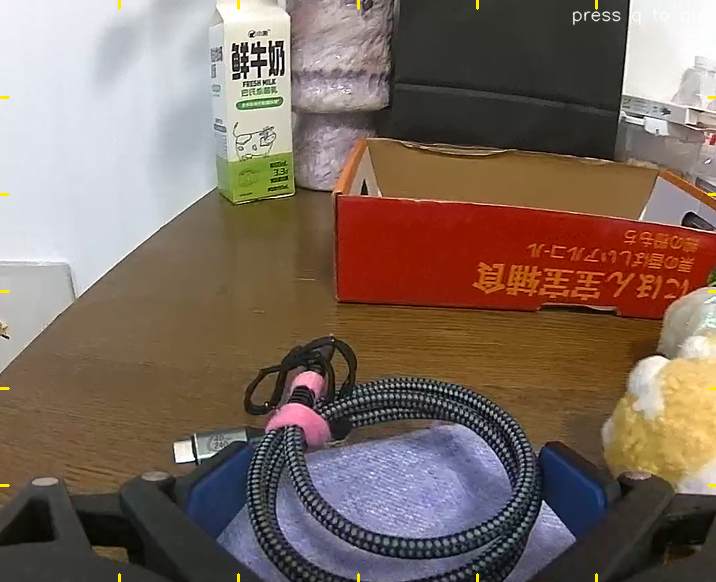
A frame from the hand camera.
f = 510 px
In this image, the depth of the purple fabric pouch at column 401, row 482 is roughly 17.3 centimeters.
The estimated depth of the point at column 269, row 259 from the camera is 39.4 centimeters.
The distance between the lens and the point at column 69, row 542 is 6.6 centimeters.
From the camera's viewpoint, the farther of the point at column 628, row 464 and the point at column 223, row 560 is the point at column 628, row 464.
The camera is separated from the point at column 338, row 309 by 32.2 centimeters.
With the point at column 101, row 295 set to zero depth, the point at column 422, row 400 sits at -17.6 centimeters.
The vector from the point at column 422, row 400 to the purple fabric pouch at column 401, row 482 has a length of 3.3 centimeters.
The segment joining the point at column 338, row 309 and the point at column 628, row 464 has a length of 20.5 centimeters.
